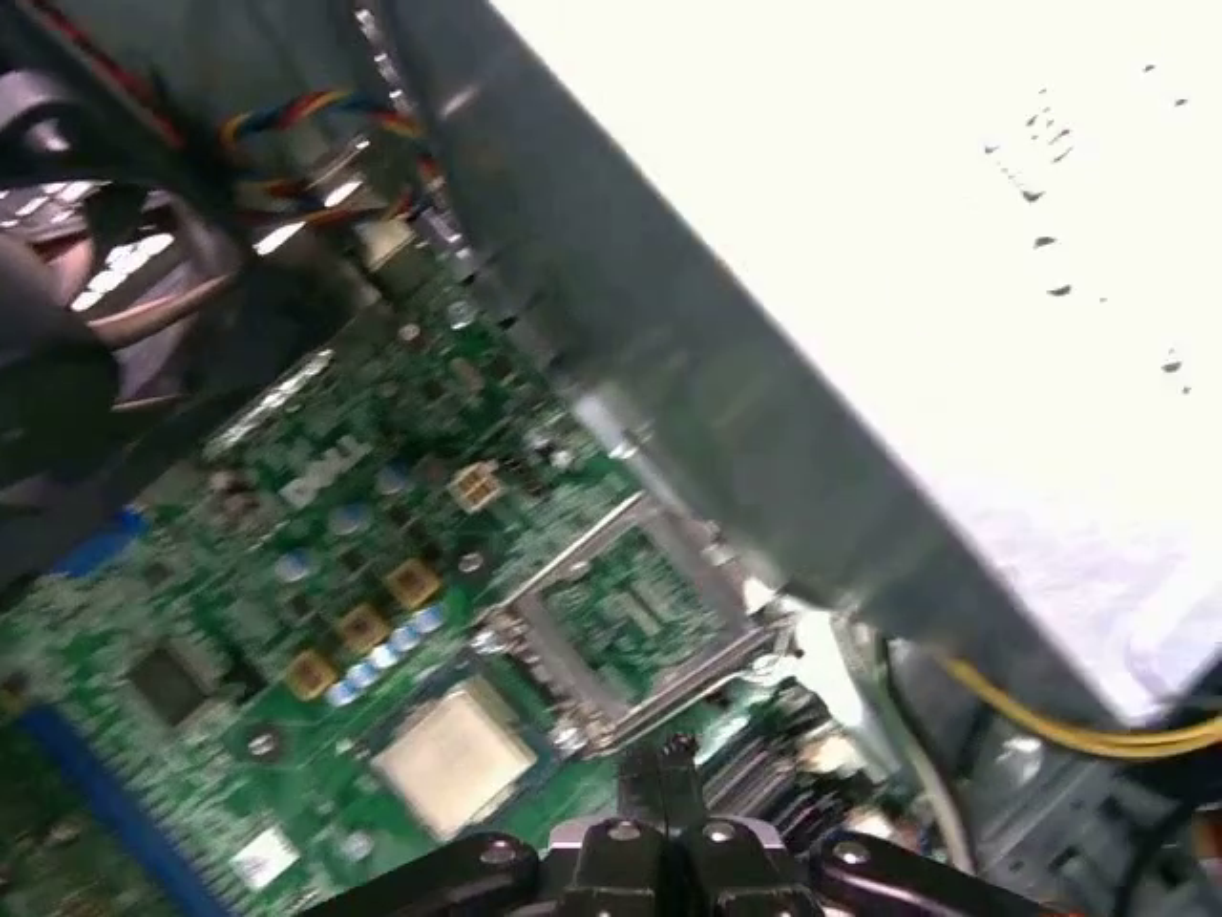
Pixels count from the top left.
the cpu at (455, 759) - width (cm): 3.7
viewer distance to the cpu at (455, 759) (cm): 20.4
